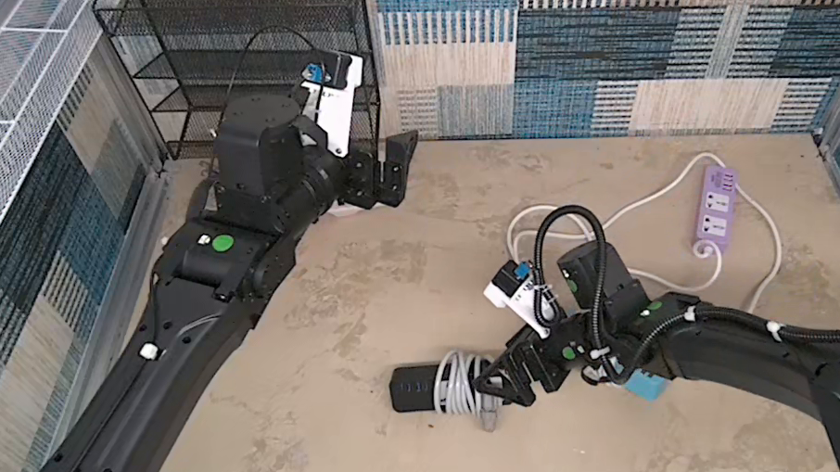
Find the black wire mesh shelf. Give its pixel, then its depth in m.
(203, 34), 1.102 m
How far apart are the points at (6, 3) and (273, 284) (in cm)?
60.7
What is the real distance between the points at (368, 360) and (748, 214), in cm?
64.1
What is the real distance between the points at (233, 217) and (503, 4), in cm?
64.8
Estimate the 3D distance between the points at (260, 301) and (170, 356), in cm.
8.4
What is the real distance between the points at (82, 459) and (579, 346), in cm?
50.4
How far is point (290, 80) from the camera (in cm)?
116.0
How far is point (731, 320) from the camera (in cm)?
63.4
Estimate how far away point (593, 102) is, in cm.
121.6
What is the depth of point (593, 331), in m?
0.719
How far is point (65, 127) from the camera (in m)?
1.002
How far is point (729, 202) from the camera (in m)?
1.113
